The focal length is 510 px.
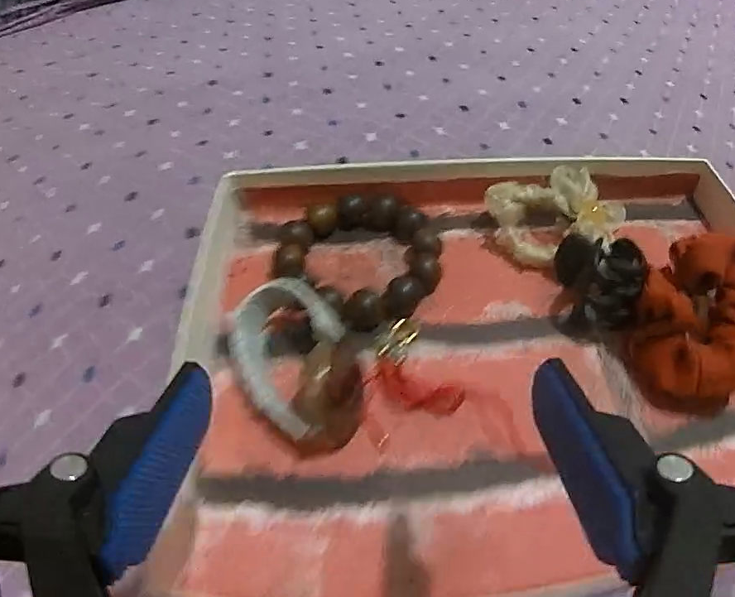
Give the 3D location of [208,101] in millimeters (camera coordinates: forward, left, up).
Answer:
(422, 146, 175)

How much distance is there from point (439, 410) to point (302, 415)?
6.6cm

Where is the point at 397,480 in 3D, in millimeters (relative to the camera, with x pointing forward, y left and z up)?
(214, -13, -80)

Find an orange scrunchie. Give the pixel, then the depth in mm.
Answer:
(698, 334), 215 mm

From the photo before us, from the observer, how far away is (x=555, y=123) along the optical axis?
1.243 feet

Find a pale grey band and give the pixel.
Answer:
(255,358)

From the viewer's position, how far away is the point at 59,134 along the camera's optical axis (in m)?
0.41

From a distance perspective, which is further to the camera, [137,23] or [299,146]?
[137,23]

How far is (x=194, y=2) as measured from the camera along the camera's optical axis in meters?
0.64

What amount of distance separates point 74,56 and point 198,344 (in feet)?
1.85

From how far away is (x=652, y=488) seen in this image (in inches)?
2.82

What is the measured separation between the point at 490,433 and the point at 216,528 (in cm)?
12.9

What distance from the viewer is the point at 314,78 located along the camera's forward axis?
43.7cm

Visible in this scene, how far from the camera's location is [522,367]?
24.7cm

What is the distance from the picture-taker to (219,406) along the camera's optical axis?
23.9cm

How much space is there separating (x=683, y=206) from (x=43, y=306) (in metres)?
0.44

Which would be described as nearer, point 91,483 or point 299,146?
point 91,483

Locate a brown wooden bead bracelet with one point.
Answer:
[416, 253]

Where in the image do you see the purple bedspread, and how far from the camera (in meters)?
(36, 197), 0.353 meters

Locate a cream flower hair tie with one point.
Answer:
(542, 213)

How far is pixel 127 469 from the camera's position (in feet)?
0.25

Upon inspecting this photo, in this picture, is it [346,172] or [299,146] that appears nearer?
[346,172]
